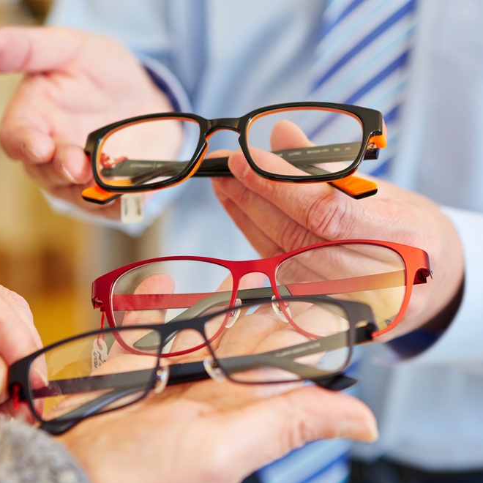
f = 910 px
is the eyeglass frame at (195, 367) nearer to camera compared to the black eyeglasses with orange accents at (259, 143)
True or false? true
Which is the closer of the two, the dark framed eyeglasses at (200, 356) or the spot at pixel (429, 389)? the dark framed eyeglasses at (200, 356)
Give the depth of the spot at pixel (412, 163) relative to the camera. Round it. 53 centimeters
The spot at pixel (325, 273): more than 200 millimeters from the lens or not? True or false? true
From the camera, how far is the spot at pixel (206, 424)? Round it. 30 centimeters
